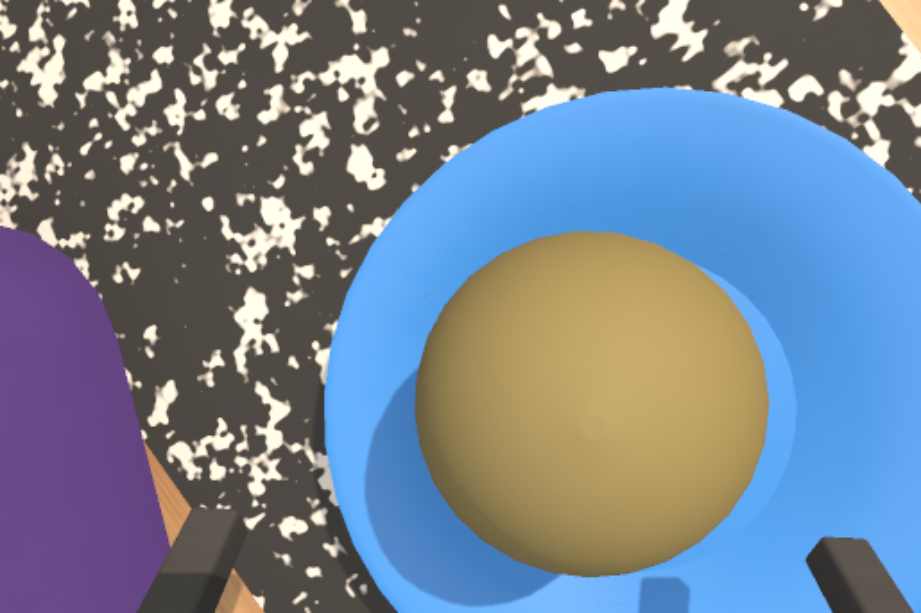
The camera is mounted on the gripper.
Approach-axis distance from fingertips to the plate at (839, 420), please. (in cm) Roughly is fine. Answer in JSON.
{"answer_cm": 4}
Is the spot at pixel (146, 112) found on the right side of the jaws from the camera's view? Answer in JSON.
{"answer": false}
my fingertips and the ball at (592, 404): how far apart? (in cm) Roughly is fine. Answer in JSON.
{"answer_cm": 4}
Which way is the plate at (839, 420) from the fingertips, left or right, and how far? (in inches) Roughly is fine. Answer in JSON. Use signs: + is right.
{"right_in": 3}
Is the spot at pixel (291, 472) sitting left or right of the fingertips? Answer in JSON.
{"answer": "left"}
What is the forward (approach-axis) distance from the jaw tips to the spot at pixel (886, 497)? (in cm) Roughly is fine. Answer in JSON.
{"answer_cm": 2}
